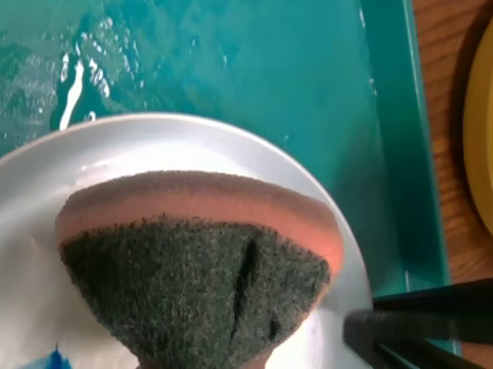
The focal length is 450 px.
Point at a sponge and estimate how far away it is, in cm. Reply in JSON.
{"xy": [202, 253], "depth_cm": 8.3}
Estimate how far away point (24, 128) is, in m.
0.143
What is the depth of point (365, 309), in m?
0.191
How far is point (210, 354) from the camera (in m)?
0.084
